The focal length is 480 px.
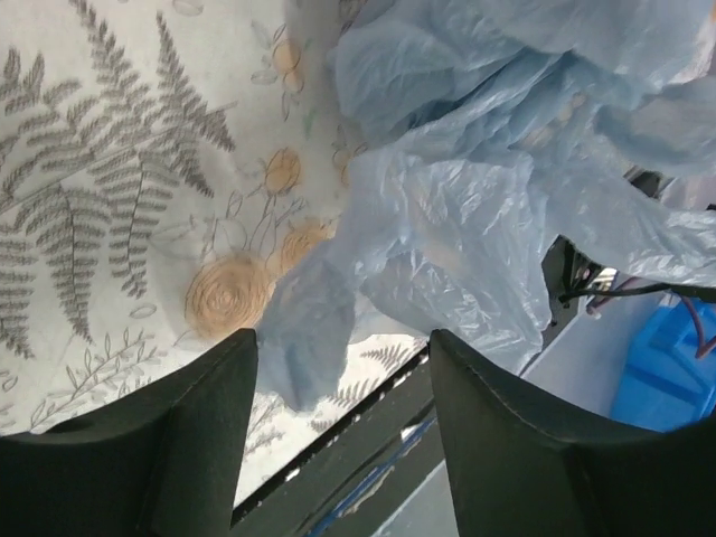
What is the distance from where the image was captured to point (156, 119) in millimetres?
157

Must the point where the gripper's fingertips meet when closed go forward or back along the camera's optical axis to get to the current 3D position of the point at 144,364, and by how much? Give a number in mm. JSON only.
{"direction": "forward", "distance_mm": 33}

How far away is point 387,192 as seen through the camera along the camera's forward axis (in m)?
0.15

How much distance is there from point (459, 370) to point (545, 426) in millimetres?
37

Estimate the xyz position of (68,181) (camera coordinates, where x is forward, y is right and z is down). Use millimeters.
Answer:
(145, -89, -27)

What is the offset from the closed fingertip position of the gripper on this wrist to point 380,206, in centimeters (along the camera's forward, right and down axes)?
(0.0, 1.1, -4.0)

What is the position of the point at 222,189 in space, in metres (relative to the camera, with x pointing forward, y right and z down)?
(0.182, -0.052, -0.030)

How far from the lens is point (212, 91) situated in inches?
6.58

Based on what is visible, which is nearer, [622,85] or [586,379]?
[622,85]

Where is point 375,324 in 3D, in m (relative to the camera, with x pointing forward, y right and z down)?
(0.168, 0.006, 0.020)

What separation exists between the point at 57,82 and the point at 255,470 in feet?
0.64

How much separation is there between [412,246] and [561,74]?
0.08 metres

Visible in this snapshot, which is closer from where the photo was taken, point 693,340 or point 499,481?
point 499,481

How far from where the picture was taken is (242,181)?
187mm

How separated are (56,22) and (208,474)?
0.13 m

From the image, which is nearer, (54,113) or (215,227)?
(54,113)

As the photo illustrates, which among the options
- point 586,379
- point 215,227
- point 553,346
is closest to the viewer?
point 215,227

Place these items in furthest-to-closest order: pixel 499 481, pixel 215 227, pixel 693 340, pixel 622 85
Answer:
pixel 693 340, pixel 215 227, pixel 622 85, pixel 499 481

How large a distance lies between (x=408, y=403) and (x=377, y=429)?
0.03 m

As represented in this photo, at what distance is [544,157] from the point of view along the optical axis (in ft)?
0.59

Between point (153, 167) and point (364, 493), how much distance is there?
256 mm

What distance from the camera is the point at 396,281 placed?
15.8cm

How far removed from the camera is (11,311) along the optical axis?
145 millimetres

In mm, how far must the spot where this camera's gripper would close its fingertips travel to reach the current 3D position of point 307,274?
22

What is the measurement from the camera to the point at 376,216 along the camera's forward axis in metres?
0.15

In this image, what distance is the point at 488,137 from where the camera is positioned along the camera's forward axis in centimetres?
16.4

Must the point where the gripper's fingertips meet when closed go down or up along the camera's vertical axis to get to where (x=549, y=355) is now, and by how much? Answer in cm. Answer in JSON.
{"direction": "down", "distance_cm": 6.8}
